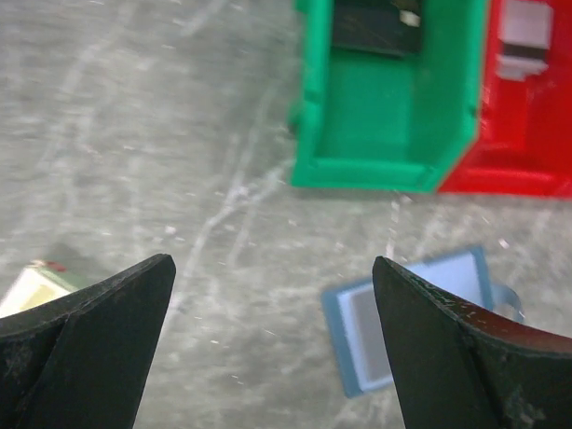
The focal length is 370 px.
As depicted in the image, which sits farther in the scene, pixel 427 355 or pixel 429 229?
pixel 429 229

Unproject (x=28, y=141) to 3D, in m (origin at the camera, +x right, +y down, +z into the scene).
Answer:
(-0.194, -0.055, 0.273)

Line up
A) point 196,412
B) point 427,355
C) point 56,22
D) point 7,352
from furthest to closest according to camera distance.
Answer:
point 196,412 → point 56,22 → point 427,355 → point 7,352

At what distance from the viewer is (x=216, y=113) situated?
295 millimetres

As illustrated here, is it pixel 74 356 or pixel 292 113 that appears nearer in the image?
pixel 74 356

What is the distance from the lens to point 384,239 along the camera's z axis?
0.33 m

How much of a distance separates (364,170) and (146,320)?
0.639 ft

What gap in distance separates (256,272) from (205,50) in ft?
0.60

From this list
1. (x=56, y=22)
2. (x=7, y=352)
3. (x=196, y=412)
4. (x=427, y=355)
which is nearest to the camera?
(x=7, y=352)

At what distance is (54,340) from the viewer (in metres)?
0.08

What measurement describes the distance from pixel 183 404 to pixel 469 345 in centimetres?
29.6

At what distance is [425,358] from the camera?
10.5 centimetres

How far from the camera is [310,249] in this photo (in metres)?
0.32

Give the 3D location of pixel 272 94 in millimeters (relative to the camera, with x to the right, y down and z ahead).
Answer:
(-11, -98, 301)

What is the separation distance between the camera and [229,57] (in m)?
0.29

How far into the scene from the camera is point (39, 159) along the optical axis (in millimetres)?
276

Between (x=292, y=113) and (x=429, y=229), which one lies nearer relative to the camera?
(x=292, y=113)

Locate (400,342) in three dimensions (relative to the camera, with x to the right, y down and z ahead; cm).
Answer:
(4.0, 4.4, 12.5)

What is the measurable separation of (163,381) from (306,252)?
163mm

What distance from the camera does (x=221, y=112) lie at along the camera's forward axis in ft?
0.97

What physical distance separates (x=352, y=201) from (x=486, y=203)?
134 mm

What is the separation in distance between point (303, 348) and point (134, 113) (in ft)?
0.80

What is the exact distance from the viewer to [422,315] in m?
0.11
